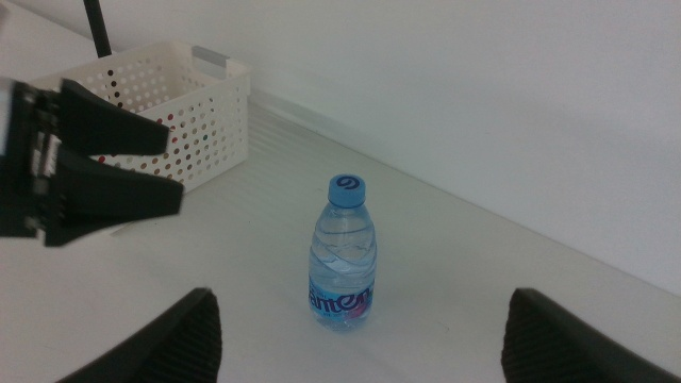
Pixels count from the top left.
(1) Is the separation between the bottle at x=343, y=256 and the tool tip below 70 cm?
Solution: yes
